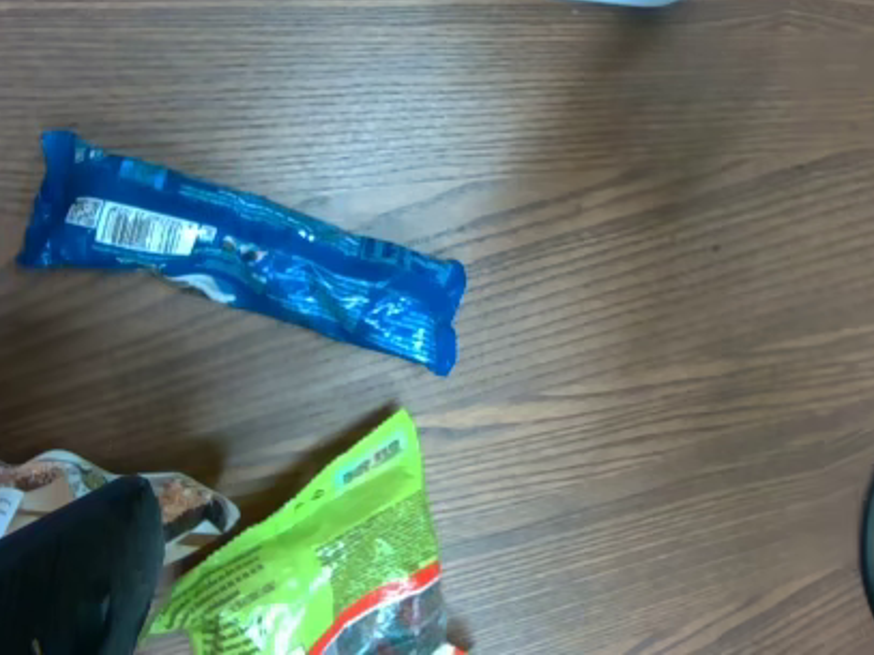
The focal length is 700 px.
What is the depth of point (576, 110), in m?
0.39
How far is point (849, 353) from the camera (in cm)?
47.5
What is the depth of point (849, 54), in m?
0.46
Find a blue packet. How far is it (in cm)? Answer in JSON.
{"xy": [132, 215], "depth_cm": 28.6}
